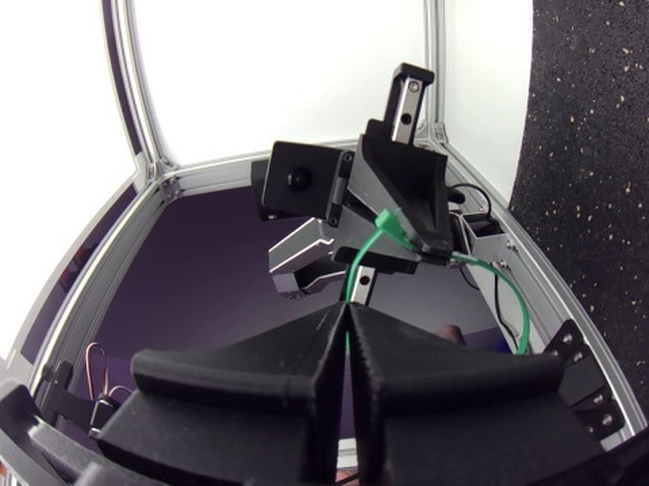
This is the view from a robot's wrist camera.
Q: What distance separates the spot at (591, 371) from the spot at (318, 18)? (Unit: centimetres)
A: 80.1 centimetres
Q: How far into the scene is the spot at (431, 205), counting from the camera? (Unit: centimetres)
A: The depth is 13.7 centimetres.
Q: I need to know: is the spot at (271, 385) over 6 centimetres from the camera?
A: No.
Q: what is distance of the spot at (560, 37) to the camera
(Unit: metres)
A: Maybe 0.213 metres.
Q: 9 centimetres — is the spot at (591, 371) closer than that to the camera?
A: No.
